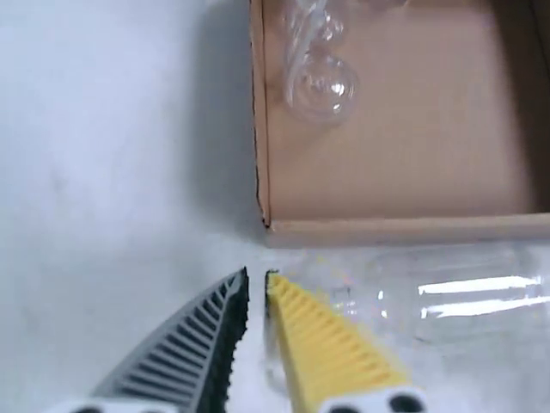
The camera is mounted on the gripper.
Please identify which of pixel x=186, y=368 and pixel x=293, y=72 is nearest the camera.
pixel x=186, y=368
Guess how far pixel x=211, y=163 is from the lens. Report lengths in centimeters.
18.5
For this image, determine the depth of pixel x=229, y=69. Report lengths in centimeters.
19.6
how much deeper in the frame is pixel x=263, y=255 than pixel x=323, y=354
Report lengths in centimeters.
8.4
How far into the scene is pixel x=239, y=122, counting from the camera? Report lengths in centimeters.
19.0
